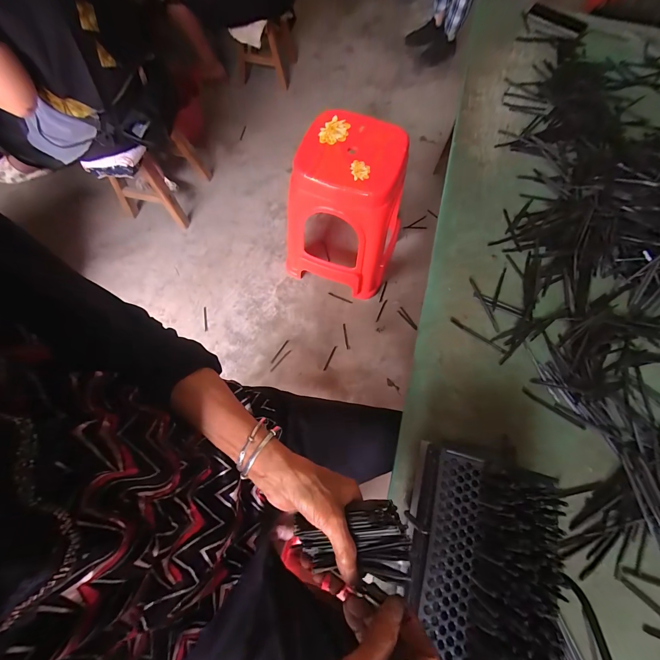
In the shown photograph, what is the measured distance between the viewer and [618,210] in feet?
1.886

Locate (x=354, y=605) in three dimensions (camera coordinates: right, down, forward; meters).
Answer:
(0.023, 0.254, 0.273)

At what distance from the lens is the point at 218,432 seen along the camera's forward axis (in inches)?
12.82

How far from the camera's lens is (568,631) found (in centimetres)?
37.3

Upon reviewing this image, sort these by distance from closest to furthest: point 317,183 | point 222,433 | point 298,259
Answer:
point 222,433 → point 317,183 → point 298,259

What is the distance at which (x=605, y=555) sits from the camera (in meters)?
0.395

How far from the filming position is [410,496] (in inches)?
16.30

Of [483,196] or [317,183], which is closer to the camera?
[483,196]

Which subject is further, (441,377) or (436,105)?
(436,105)

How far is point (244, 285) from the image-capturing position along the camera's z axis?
3.974ft

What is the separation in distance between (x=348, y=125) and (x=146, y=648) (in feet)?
3.590

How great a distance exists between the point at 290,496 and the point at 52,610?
17.2 centimetres

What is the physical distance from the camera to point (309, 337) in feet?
3.652

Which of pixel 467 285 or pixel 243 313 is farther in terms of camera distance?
pixel 243 313

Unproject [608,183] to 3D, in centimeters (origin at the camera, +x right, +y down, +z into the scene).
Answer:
(57.3, -30.3, 61.0)

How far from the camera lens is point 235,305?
1.171 metres

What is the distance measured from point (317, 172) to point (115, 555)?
83.6 cm

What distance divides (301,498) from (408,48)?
2.009 m

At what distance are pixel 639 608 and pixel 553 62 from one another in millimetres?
1129

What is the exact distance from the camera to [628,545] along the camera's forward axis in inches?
15.78

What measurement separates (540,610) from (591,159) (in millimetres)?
806

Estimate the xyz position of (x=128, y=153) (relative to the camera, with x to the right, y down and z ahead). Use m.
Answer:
(-0.633, -0.555, 0.930)

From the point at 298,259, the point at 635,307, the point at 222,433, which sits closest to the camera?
the point at 222,433
